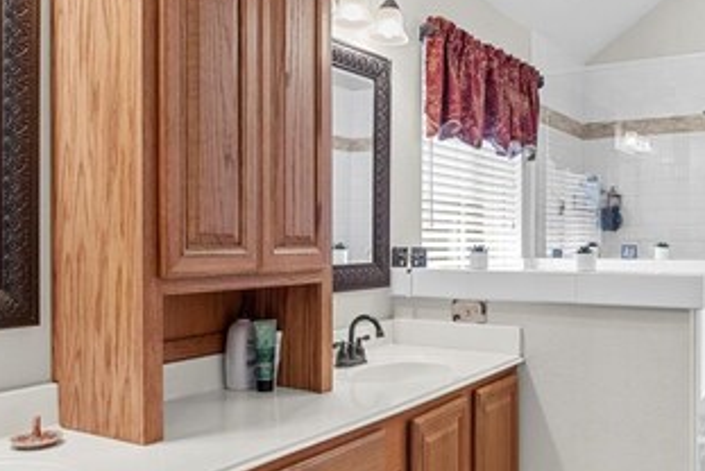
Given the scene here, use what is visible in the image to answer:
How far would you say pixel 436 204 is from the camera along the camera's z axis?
11.6 feet

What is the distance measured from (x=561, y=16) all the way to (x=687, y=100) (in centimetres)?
121

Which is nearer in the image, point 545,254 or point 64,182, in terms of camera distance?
point 64,182

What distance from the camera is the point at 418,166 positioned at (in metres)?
3.39

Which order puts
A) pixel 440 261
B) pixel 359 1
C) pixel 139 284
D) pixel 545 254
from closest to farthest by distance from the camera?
pixel 139 284 < pixel 359 1 < pixel 440 261 < pixel 545 254

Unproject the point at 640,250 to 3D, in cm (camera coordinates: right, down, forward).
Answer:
(203, 10, 524)

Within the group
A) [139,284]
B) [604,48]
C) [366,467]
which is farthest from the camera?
[604,48]

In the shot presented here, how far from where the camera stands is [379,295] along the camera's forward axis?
3089 mm

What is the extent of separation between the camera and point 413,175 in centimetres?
335

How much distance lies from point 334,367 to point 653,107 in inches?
147

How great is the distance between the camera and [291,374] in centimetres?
229

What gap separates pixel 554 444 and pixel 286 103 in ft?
5.37

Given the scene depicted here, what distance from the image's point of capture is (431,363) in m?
2.67

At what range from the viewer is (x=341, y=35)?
2836 millimetres

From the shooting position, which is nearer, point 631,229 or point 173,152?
point 173,152

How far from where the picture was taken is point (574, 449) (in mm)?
2720

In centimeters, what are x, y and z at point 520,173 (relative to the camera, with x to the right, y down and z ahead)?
(98, -36, 434)

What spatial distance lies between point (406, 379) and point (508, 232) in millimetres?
1902

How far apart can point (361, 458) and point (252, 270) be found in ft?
1.85

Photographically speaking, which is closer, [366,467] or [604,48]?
[366,467]

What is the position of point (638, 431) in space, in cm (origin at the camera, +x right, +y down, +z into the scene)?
(100, 68, 260)

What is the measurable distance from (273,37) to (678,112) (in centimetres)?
401

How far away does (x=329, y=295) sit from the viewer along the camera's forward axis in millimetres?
2239
